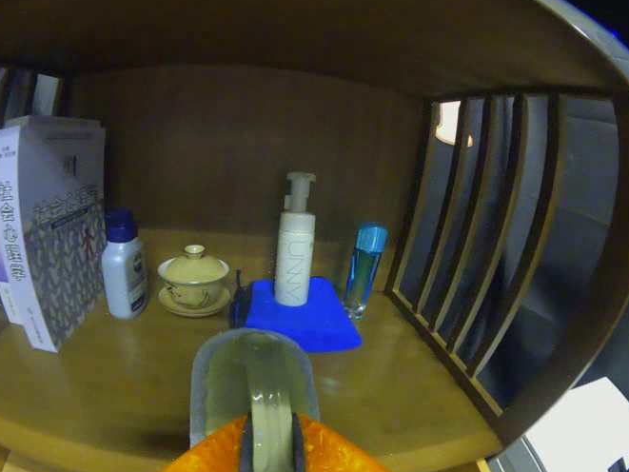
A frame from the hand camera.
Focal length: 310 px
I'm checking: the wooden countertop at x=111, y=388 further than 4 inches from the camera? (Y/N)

Y

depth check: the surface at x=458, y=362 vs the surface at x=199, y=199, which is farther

the surface at x=199, y=199

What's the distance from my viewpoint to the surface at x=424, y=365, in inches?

about 11.9 inches

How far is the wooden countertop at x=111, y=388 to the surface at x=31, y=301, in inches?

about 4.6 inches

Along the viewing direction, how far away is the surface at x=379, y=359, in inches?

about 12.0 inches

